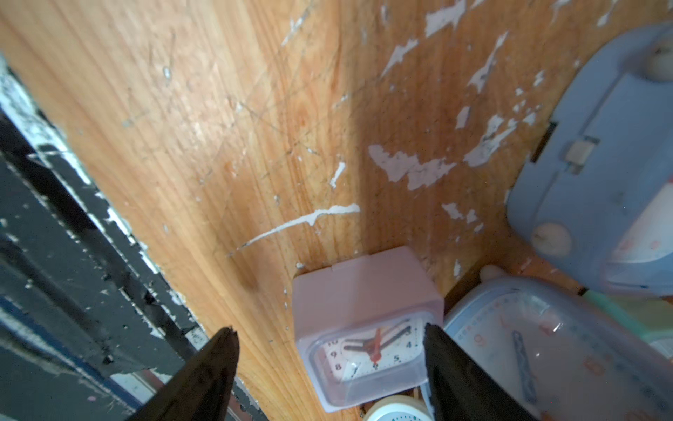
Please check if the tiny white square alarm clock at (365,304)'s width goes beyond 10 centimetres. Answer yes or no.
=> no
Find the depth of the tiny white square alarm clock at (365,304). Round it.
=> approx. 9 centimetres
